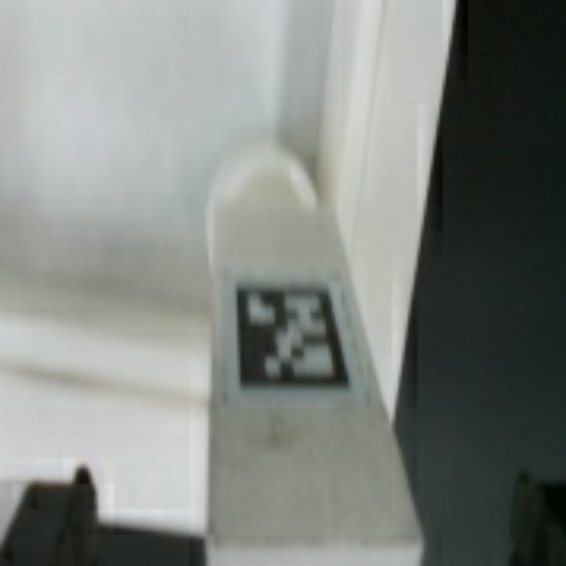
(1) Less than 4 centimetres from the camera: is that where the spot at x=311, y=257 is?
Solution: no
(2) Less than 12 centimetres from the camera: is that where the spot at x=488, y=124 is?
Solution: no
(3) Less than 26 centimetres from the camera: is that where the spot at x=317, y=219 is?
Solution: yes
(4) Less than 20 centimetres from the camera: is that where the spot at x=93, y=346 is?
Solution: yes
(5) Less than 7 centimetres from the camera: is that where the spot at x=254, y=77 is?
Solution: no
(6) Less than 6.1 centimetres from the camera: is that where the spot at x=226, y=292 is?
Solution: no
